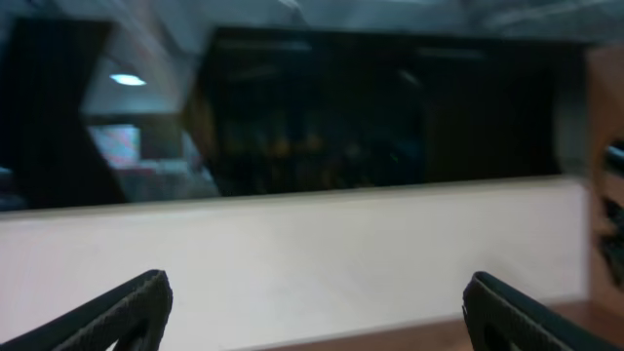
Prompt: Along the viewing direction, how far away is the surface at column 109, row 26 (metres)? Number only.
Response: 0.698

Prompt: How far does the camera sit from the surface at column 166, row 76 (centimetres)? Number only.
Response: 72.7

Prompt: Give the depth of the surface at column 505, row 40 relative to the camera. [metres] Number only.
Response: 0.884

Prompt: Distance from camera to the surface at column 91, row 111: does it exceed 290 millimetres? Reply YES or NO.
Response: YES

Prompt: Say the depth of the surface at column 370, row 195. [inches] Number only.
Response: 32.7

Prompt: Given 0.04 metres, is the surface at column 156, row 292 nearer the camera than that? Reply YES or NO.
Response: NO

